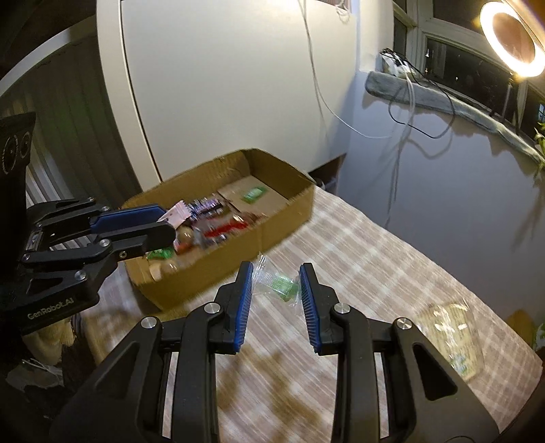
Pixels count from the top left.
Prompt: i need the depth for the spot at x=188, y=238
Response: 26.9 centimeters

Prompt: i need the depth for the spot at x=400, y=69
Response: 45.0 centimeters

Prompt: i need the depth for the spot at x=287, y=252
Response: 27.3 centimeters

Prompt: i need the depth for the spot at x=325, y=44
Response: 39.4 centimeters

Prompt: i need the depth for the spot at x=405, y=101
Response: 44.8 centimeters

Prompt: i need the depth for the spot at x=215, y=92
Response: 32.3 centimeters

